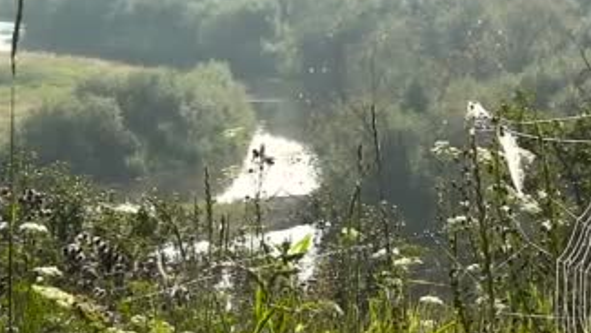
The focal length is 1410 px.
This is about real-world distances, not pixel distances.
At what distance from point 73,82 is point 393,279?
3031 inches

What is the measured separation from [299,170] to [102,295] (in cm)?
4945

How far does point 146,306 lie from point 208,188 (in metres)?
2.14

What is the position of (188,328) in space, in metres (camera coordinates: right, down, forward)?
(-0.34, 0.51, 4.51)

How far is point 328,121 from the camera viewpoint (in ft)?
202

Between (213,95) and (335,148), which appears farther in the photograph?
(213,95)

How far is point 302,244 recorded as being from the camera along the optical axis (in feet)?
11.2

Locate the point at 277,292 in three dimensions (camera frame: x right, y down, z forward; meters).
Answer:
(-0.06, 0.41, 4.60)

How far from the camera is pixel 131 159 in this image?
222ft

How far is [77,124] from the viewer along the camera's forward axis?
2676 inches

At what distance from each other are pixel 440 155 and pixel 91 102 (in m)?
66.0

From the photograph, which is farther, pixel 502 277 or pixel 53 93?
pixel 53 93

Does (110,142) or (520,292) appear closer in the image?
(520,292)

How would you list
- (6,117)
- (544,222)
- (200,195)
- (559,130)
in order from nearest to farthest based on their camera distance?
1. (544,222)
2. (559,130)
3. (200,195)
4. (6,117)

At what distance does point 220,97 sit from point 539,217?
70.4 meters

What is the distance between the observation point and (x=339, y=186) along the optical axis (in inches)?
1935

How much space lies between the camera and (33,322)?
465 cm

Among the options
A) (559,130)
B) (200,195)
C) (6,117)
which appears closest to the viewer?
(559,130)

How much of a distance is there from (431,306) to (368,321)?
808 mm

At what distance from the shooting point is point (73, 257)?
5.41m

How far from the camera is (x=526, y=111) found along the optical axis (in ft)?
33.9

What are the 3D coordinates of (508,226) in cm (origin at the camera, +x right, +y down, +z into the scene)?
(55, 15, 363)

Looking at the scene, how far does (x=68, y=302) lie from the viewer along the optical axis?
2.52 m
